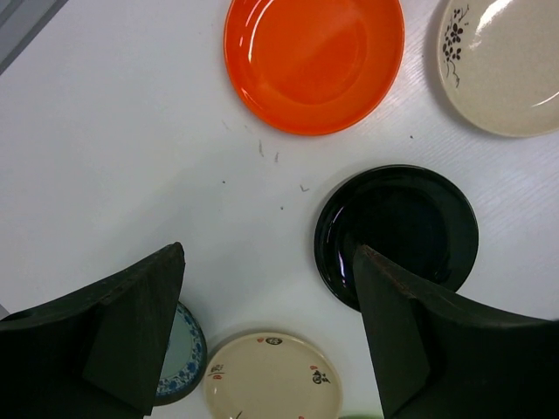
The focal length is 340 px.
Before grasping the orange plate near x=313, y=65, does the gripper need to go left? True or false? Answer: false
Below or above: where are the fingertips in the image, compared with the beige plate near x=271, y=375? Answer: above
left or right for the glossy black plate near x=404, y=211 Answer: right
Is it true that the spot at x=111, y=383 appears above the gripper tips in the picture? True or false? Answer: false
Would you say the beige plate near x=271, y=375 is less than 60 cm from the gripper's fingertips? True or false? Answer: true
